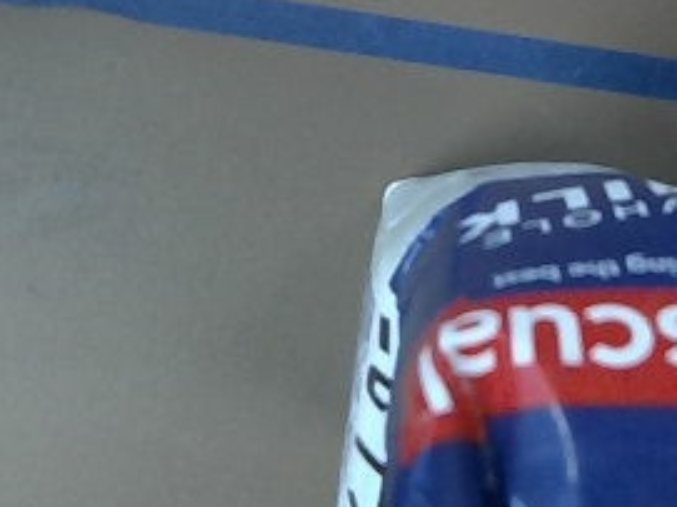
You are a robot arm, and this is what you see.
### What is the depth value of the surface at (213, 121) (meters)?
0.282 meters or so.

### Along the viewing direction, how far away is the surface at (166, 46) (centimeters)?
About 27.8 centimeters from the camera.

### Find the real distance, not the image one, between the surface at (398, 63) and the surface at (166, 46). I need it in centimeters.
Just about 5.5 centimeters.

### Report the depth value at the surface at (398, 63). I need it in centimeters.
About 27.5 centimeters.

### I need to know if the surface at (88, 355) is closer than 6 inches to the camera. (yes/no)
no

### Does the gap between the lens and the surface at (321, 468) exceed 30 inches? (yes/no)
no

